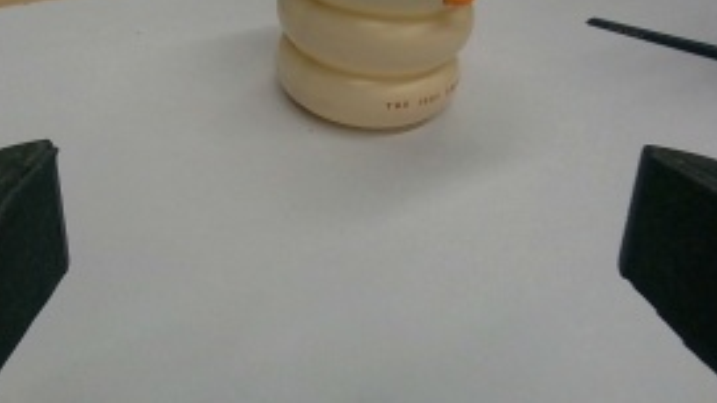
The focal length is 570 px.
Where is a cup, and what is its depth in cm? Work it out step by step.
Pixel: (380, 9)
Edges: (277, 3), (472, 18)
Apparent size = √((472 − 277)² + (18 − 3)²) = 196 px
Physical size ≈ 9.6 cm
Distance from the camera = focal length × physical size ÷ apparent size = 570 × 9.6 ÷ 196 = 27.9 cm
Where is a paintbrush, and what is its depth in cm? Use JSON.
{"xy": [710, 53], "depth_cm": 39.4}
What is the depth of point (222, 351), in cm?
19.4
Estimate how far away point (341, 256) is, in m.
0.232
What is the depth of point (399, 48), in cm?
26.5
